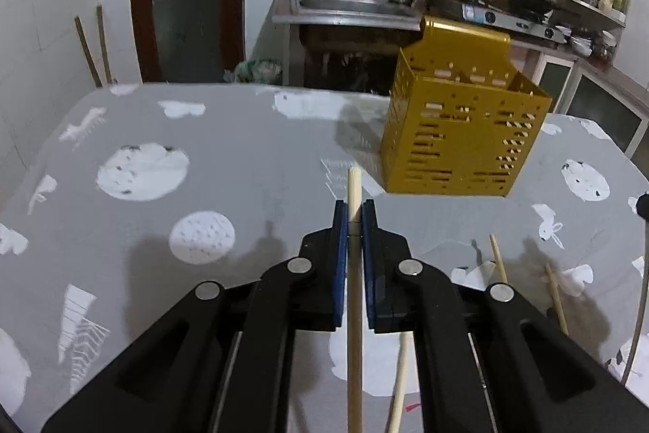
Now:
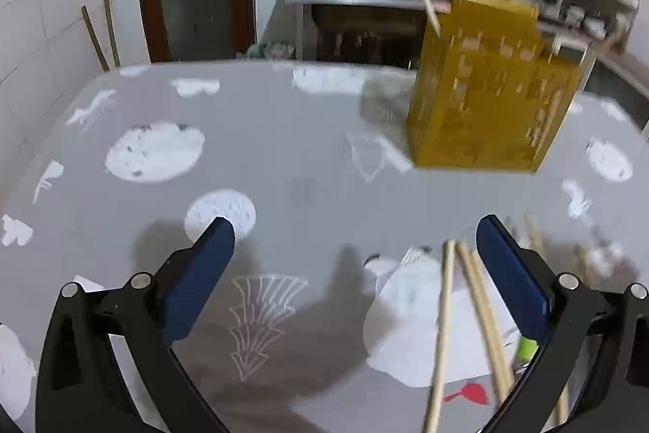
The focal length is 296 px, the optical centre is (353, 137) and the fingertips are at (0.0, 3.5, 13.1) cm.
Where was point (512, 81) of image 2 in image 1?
[481, 110]
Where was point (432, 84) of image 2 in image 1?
[401, 113]
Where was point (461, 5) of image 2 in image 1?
[432, 35]
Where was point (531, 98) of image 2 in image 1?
[501, 124]
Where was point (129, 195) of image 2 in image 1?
[118, 212]
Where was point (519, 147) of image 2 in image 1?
[490, 171]
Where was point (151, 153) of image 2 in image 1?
[140, 172]
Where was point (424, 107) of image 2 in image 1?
[396, 134]
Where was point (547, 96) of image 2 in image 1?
[517, 122]
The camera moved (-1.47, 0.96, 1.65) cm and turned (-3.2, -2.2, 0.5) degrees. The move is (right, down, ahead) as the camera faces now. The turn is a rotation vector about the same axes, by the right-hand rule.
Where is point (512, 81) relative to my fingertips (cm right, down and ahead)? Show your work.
Same point in image 1: (481, 110)
Lens distortion: too large to triangulate
Estimated depth ≈ 22.4 cm
Right of the camera ≈ 13.6 cm
Down from the camera ≈ -4.7 cm
From the fingertips = (right, down, depth) - fingertips = (13.6, -4.7, 22.4) - (0.0, 3.5, 13.1) = (13.6, -8.2, 9.3) cm
Would closing now pinch that exact spot? no
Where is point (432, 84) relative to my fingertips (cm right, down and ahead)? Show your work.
Same point in image 1: (401, 113)
Lens distortion: too large to triangulate
Estimated depth ≈ 24.7 cm
Right of the camera ≈ 6.8 cm
Down from the camera ≈ -4.6 cm
From the fingertips = (right, down, depth) - fingertips = (6.8, -4.6, 24.7) - (0.0, 3.5, 13.1) = (6.8, -8.1, 11.6) cm
Would closing now pinch that exact spot? no
